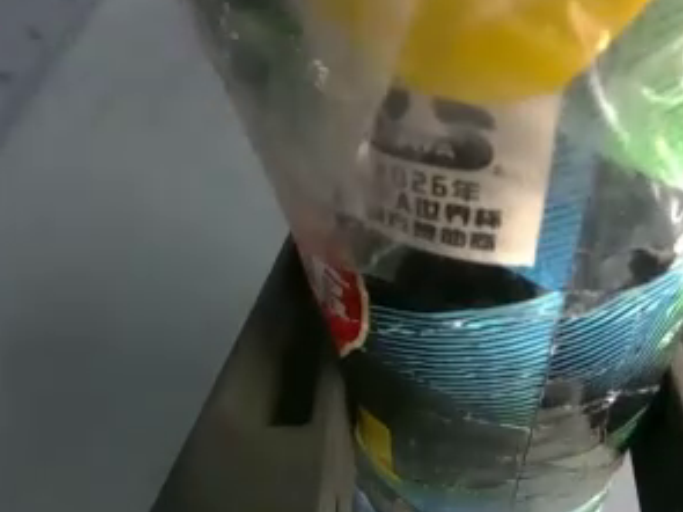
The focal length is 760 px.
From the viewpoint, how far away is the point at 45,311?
0.867ft

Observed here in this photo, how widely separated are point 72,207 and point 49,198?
0.011 m

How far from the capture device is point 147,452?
236mm

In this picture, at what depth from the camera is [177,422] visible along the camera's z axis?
241 mm

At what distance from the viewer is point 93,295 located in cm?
26.6

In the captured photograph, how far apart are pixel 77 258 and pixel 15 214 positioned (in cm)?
3.3

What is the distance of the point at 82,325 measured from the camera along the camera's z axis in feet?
0.855

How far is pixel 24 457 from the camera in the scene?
240mm

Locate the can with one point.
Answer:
[494, 353]

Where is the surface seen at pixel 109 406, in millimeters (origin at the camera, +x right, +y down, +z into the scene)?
(-71, 47, 246)

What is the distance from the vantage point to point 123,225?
28.0 centimetres

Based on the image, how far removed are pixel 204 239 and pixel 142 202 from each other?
0.099ft

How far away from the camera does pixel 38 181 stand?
29.4 cm

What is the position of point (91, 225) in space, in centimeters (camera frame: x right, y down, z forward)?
(-8.8, -1.1, 28.1)
